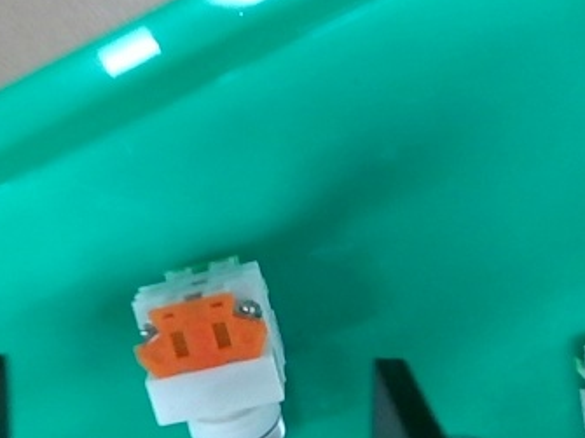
> How far away from the fingertips is the white-bodied button at x=212, y=369? Measure in m. A rough figure will do. Tell me briefly.
Around 0.02 m, I'd say.
